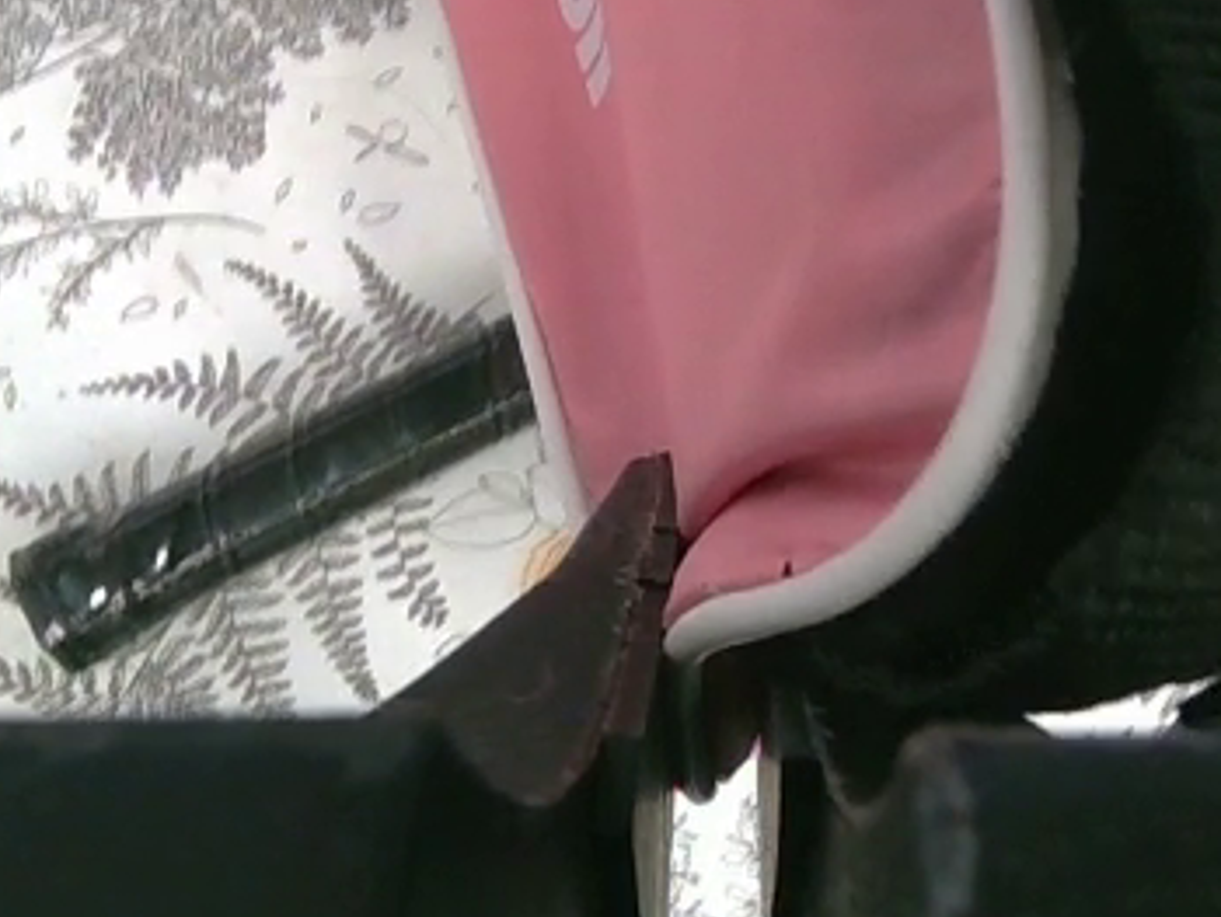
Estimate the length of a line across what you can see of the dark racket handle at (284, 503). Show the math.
Physical size ~ 2.3 cm
Endpoints: (255, 444), (302, 538)
Apparent size = sqrt((302 - 255)**2 + (538 - 444)**2) = 105 px
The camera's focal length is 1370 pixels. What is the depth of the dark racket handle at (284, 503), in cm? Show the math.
Distance from the camera = focal length * physical size / apparent size = 1370 * 2.3 / 105 = 30.0 cm
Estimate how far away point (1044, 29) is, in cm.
7.6
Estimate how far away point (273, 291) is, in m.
0.324
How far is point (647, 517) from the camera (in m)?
0.125
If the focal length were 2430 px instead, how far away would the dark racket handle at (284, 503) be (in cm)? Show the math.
Distance from the camera = focal length * physical size / apparent size = 2430 * 2.3 / 105 = 53.2 cm
